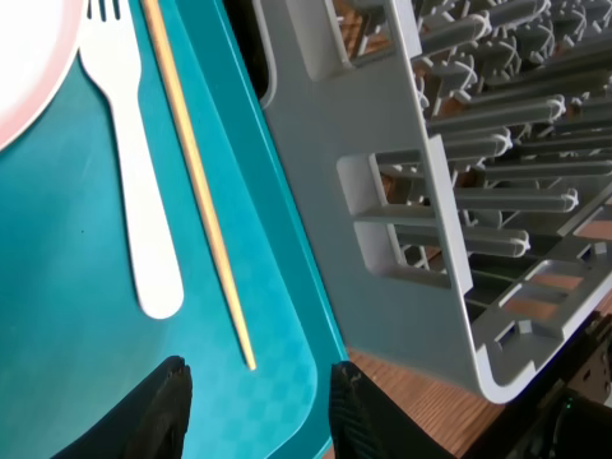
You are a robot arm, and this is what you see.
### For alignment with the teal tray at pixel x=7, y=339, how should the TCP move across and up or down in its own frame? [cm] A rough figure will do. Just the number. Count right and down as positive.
(-11, 5)

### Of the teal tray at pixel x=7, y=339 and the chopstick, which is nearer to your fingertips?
teal tray

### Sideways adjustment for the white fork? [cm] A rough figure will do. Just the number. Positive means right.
-7

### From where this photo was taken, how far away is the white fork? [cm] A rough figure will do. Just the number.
18

